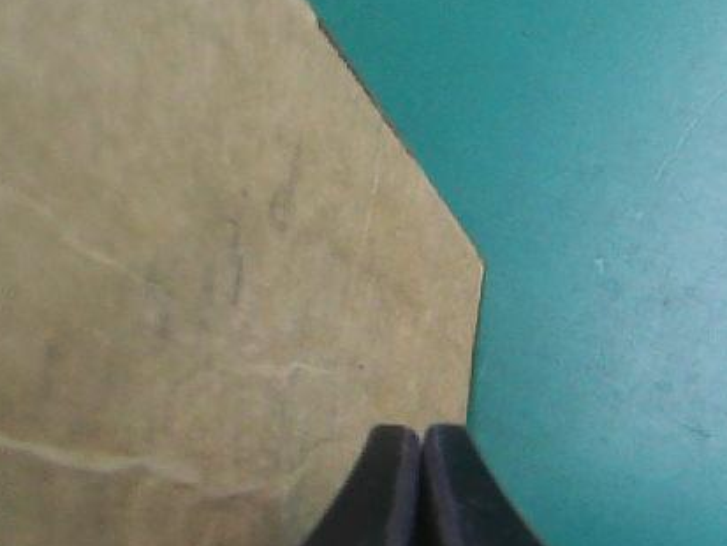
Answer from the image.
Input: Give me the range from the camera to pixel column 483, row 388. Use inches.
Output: 9 inches
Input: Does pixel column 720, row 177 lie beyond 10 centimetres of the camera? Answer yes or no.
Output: yes
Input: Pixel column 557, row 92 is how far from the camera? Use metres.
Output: 0.24 metres
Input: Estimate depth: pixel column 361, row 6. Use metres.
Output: 0.27 metres
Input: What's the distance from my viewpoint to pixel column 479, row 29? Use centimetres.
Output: 25 centimetres
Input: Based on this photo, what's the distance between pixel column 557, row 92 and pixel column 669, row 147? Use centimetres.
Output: 3 centimetres
